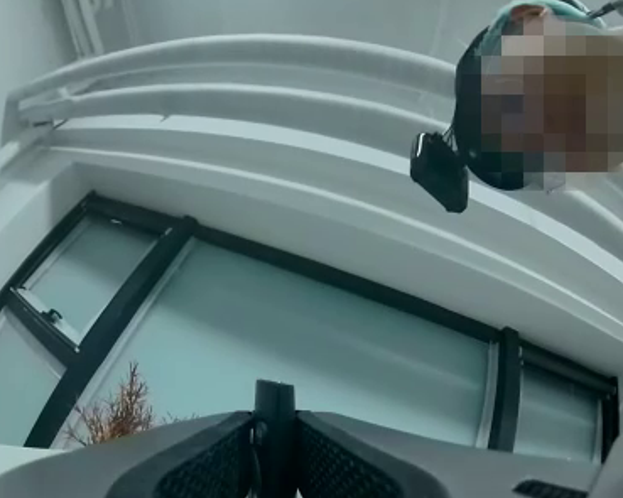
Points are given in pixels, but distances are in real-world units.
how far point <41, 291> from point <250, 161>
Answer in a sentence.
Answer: Point <41, 291> and point <250, 161> are 1436 mm apart.
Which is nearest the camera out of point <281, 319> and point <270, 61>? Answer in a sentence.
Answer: Point <281, 319> and point <270, 61> differ in depth, and the closer of them is point <270, 61>.
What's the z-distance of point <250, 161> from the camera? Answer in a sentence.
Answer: The camera sees point <250, 161> at a depth of 1170 mm.
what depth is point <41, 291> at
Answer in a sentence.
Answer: The range from the camera to point <41, 291> is 993 mm.
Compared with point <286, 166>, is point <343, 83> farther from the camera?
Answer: No
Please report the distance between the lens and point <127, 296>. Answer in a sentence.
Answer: Point <127, 296> is at a depth of 953 mm.
